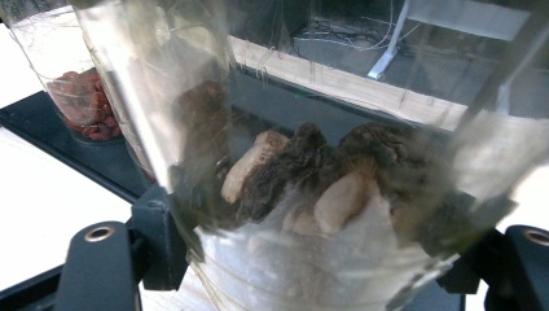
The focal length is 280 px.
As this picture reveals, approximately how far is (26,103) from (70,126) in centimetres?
8.7

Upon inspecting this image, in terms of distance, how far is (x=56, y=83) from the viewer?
192 millimetres

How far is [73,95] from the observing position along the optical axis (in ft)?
0.655

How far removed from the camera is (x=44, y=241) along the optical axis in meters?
0.184

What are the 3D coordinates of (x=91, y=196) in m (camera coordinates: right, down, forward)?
(-0.137, 0.031, 0.210)

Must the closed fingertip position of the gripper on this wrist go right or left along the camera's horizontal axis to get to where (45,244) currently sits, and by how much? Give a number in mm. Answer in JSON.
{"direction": "left", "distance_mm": 158}

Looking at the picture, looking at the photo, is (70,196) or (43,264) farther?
(70,196)

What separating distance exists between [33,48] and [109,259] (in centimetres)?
19.4

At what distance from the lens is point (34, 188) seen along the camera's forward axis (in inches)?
8.35

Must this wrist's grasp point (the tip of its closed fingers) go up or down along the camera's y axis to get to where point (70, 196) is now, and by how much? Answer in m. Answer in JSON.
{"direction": "down", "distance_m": 0.024}

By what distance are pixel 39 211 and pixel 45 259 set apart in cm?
4.2

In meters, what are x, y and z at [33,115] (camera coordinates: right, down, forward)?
(-0.218, -0.035, 0.252)

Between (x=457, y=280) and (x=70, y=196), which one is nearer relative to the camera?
(x=457, y=280)

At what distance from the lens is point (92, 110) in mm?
211

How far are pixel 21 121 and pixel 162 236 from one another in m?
0.269

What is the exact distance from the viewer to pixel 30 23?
16.9 centimetres

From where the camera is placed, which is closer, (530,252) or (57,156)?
(530,252)

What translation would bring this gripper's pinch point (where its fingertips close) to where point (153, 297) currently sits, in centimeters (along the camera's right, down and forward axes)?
(-7.9, 7.6, 5.1)

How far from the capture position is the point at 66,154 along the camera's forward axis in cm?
22.3

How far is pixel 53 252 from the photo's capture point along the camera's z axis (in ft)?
0.587

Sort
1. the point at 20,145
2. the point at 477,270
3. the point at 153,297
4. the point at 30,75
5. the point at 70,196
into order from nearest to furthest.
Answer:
the point at 477,270 < the point at 153,297 < the point at 70,196 < the point at 20,145 < the point at 30,75

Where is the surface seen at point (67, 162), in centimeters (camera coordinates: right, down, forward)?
(-16.2, 0.6, 22.0)

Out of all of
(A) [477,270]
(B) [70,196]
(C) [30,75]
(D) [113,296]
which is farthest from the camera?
(C) [30,75]

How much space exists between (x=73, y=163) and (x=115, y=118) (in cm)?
4.8

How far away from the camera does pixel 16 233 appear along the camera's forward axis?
18.7 centimetres

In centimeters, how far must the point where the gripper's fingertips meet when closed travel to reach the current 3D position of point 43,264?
17.5

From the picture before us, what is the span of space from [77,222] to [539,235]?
238 mm
